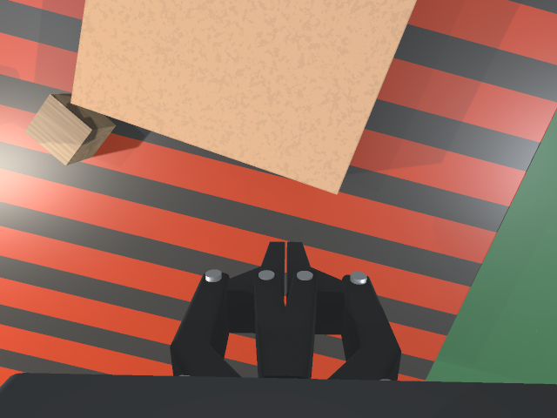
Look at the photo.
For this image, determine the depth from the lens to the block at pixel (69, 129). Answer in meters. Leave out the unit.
0.241
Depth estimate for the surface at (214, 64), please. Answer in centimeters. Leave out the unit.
20.7
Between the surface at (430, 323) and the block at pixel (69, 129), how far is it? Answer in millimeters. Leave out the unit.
323
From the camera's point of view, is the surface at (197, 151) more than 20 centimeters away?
Yes.
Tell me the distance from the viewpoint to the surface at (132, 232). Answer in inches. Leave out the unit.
11.8
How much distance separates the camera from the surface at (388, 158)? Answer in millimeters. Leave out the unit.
271
